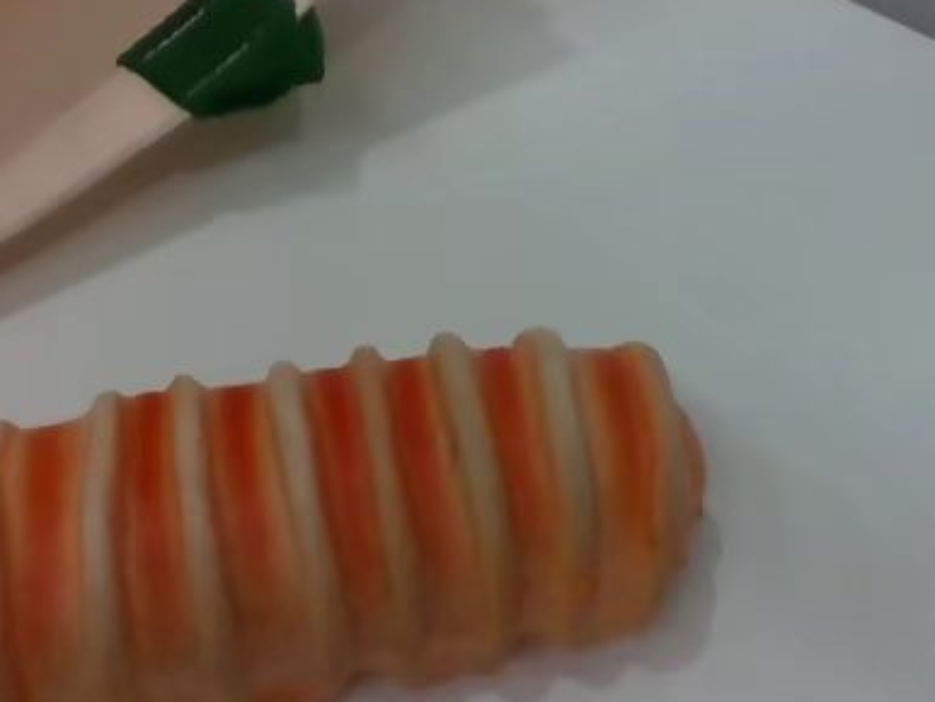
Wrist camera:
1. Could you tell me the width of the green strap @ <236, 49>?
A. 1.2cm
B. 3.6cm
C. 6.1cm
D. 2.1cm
B. 3.6cm
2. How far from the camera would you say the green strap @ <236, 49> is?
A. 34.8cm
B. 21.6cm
A. 34.8cm
